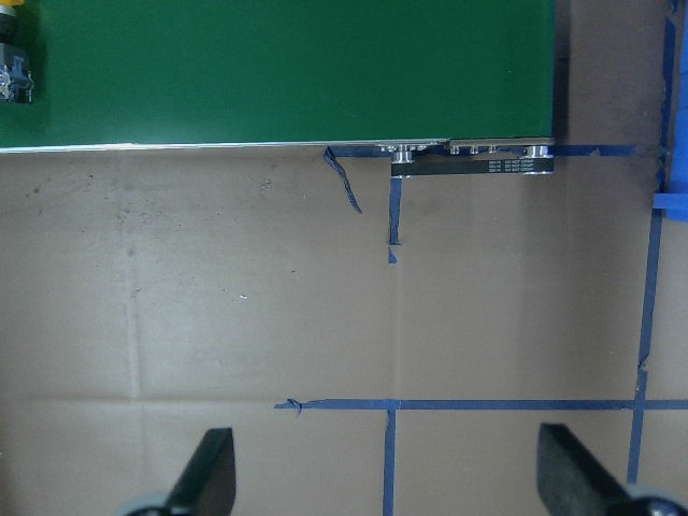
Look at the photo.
The spot at [542, 490] or the spot at [89, 132]: which one is nearer the camera?
Answer: the spot at [542, 490]
Quick check: how far is the spot at [53, 29] from the spot at [89, 132]?
Answer: 0.08 m
From this vantage point, how far off is the spot at [459, 457]?
Answer: 0.49 m
Guess how far the spot at [53, 29] is from the lens.
Answer: 0.38 m
Need the closer of the spot at [99, 349] and the spot at [548, 61] to the camera.
Answer: the spot at [548, 61]
Give me the direct distance from the spot at [99, 349] to the spot at [542, 490].
Answer: 0.45 m
Depth reading at the spot at [345, 61]?
Answer: 0.37 m
The spot at [459, 457] is how far from the spot at [345, 61]?
Answer: 0.38 m
